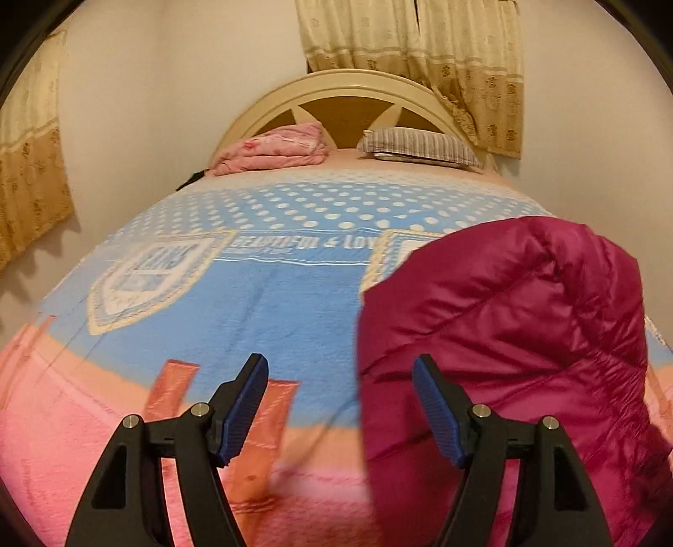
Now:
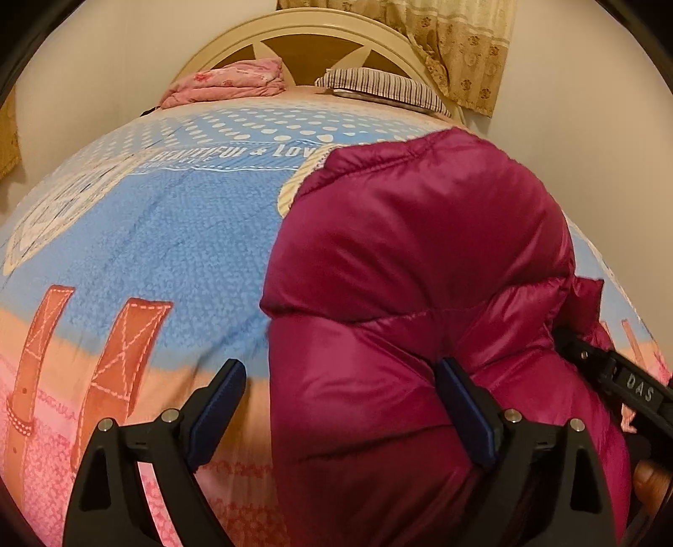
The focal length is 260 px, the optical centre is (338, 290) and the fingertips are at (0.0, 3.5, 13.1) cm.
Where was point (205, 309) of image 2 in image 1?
[326, 386]
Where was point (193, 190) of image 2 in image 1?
[287, 285]
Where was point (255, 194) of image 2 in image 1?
[343, 291]
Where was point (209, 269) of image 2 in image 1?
[322, 356]
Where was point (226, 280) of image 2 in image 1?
[338, 365]
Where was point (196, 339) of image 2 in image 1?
[323, 406]
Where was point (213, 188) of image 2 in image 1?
[304, 283]
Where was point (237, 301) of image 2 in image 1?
[348, 379]
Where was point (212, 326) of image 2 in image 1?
[334, 397]
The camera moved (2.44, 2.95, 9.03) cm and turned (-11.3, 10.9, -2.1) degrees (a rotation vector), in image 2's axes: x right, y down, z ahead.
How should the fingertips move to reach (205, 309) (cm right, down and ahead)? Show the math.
Match in image 1: (326, 386)
Lens distortion: too large to triangulate
Estimated depth ≈ 14.4 cm
Right of the camera ≈ -8.2 cm
Down from the camera ≈ 1.2 cm
Offset = (right, down, depth) − fingertips = (-8.2, 1.2, 14.4) − (0.0, 3.5, 13.1) = (-8.2, -2.3, 1.3) cm
Between the fingers? no
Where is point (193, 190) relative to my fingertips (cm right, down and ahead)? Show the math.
Match in image 1: (287, 285)
Lens distortion: too large to triangulate
Estimated depth ≈ 23.8 cm
Right of the camera ≈ -15.9 cm
Down from the camera ≈ -11.1 cm
Offset = (right, down, depth) − fingertips = (-15.9, -11.1, 23.8) − (0.0, 3.5, 13.1) = (-15.9, -14.6, 10.7) cm
Between the fingers? no
